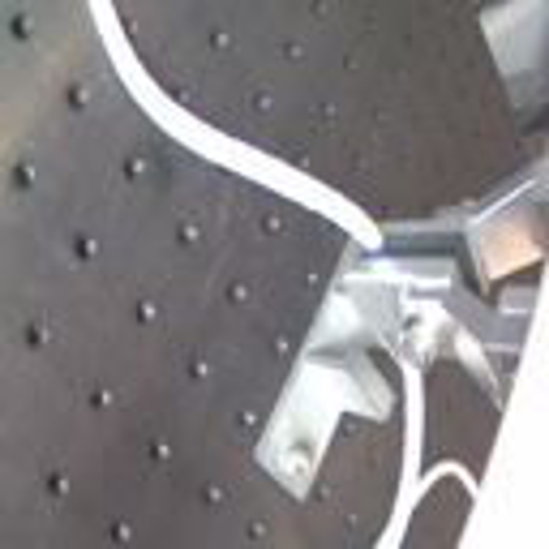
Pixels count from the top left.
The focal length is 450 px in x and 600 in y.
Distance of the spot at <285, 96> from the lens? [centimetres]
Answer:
17.2 centimetres from the camera.
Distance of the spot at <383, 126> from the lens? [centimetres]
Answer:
20.8 centimetres from the camera.
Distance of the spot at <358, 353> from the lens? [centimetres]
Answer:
15.7 centimetres from the camera.
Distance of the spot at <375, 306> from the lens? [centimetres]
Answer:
13.7 centimetres from the camera.
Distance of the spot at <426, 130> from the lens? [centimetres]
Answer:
23.0 centimetres from the camera.
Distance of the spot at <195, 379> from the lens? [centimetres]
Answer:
14.9 centimetres from the camera.
